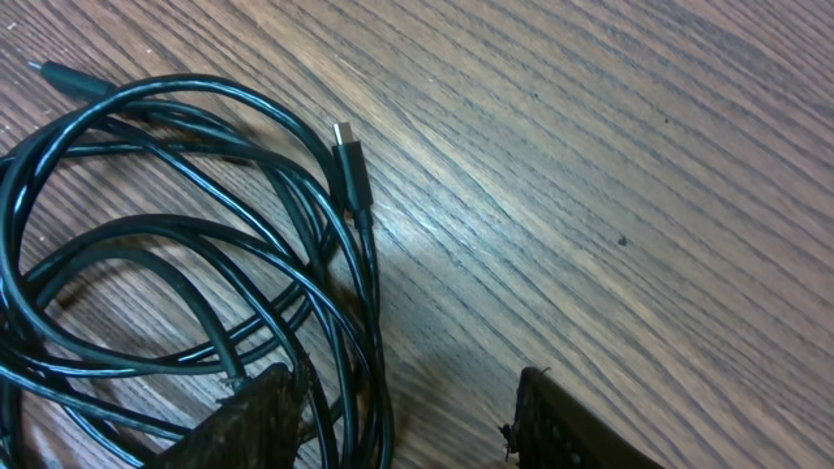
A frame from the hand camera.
Prompt: Still short of the smooth black connector located at (348, 154) after the jaws advance 10 cm straight ahead? Yes or no?
Response: No

Prompt: Please check if the fingers are aligned to the smooth black connector located at (348, 154) within 2 cm. Yes or no?
Response: No

